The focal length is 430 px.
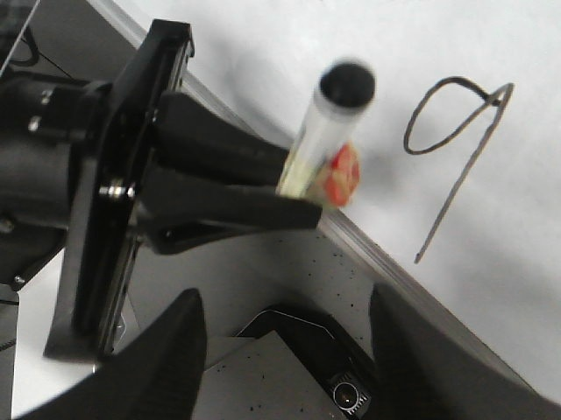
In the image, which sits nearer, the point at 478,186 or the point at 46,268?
the point at 478,186

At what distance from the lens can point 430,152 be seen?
194mm

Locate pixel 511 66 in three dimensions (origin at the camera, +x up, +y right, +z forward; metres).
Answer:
(0.049, 0.083, 0.159)

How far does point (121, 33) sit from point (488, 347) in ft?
1.17

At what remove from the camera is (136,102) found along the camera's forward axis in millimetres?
175

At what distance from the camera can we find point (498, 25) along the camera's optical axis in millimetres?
157

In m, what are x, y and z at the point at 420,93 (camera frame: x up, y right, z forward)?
(0.047, 0.059, 0.188)

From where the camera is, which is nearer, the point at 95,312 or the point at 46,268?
the point at 95,312

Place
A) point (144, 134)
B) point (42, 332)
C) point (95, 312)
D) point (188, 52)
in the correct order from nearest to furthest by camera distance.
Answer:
point (95, 312)
point (144, 134)
point (188, 52)
point (42, 332)

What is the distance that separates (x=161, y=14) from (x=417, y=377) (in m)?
0.32

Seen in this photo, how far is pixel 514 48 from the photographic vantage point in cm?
15.6

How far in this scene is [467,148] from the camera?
0.594ft

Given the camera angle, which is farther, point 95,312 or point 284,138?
point 284,138

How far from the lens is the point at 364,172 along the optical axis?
0.23m

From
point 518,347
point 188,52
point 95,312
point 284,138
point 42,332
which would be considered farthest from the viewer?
point 42,332

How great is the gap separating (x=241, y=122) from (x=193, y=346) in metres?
0.21

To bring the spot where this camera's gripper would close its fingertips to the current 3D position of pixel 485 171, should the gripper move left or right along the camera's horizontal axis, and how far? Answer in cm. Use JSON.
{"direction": "right", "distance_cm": 8.3}

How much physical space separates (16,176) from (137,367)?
11.0 centimetres

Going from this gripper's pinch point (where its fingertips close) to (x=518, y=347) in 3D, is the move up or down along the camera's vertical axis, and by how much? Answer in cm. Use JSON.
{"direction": "down", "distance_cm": 3.5}

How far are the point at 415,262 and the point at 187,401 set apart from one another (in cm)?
15.4

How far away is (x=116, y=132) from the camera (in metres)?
0.16

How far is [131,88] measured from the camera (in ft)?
0.58

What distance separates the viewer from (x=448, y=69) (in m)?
0.18

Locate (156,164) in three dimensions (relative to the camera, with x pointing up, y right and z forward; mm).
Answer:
(15, -54, 183)

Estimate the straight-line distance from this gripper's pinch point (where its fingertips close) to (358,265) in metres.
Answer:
0.14

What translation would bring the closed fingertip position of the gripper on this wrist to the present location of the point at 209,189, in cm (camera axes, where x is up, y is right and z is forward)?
(3.6, -3.0, 4.8)

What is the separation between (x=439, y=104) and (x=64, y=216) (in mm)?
156
